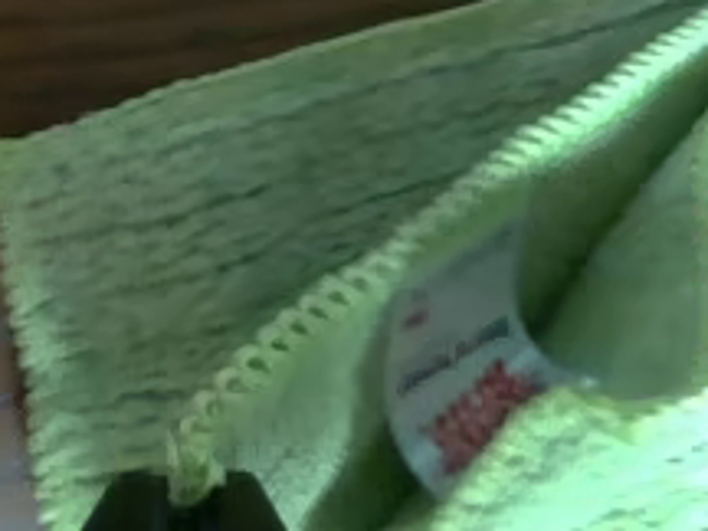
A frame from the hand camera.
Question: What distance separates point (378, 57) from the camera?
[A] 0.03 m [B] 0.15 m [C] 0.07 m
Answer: B

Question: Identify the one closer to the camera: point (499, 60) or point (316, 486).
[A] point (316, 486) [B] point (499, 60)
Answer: A

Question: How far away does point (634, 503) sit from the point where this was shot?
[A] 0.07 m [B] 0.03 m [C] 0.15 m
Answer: C

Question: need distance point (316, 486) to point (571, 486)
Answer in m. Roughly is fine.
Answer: 0.03 m

